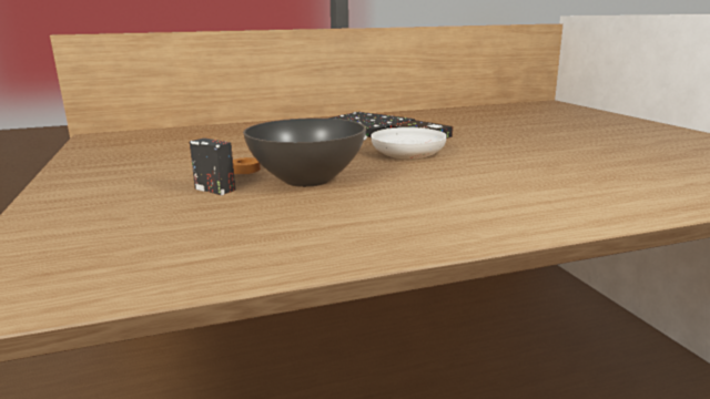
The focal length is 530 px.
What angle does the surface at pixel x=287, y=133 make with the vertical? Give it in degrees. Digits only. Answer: 23
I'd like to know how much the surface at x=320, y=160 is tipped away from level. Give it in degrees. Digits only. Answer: 62
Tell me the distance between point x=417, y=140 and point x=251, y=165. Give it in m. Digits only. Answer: 0.415
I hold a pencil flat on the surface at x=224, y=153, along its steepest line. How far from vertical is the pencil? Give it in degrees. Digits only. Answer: 0
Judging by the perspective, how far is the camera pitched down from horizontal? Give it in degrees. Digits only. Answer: 19
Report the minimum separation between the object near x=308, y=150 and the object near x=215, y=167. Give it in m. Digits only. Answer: 0.027
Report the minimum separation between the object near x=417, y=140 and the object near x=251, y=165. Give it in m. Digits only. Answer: 0.254
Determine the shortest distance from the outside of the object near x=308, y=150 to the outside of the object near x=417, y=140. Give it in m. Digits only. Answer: 0.100
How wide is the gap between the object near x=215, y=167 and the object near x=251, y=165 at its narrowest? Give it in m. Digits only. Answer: 0.078
